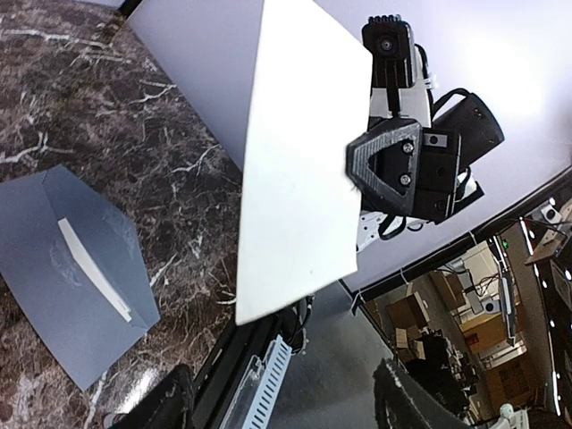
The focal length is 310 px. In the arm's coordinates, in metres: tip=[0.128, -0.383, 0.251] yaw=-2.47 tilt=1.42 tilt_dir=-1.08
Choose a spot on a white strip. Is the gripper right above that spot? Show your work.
White strip: pixel (76, 248)
Going straight down, the gripper lands at: (76, 416)
Offset right in the picture ≈ -0.068 m
Offset up in the picture ≈ 0.155 m
Picture right, in the arm's axes = (cos(yaw), sin(yaw)) = (cos(-2.47), sin(-2.47)) = (-0.783, -0.622)
Picture up, in the arm's axes = (-sin(yaw), cos(yaw)) = (0.622, -0.783)
Move = offset right × picture right + offset up × picture up = -0.068 × (-0.783, -0.622) + 0.155 × (0.622, -0.783) = (0.150, -0.079) m
Target = tip + move = (0.128, -0.383) + (0.150, -0.079) = (0.278, -0.462) m
Distance to move = √(0.150² + (-0.079)²) = 0.170 m
Lined up (within 0.02 m)? 0.170 ≥ 0.02, so no
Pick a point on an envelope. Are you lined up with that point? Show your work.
Envelope: pixel (74, 272)
Going straight down, the gripper lands at: (76, 416)
Offset right in the picture ≈ -0.057 m
Offset up in the picture ≈ 0.131 m
Picture right, in the arm's axes = (cos(yaw), sin(yaw)) = (cos(-2.47), sin(-2.47)) = (-0.783, -0.622)
Picture up, in the arm's axes = (-sin(yaw), cos(yaw)) = (0.622, -0.783)
Move = offset right × picture right + offset up × picture up = -0.057 × (-0.783, -0.622) + 0.131 × (0.622, -0.783) = (0.126, -0.067) m
Target = tip + move = (0.128, -0.383) + (0.126, -0.067) = (0.254, -0.450) m
Distance to move = √(0.126² + (-0.067)²) = 0.143 m
Lined up (within 0.02 m)? 0.143 ≥ 0.02, so no
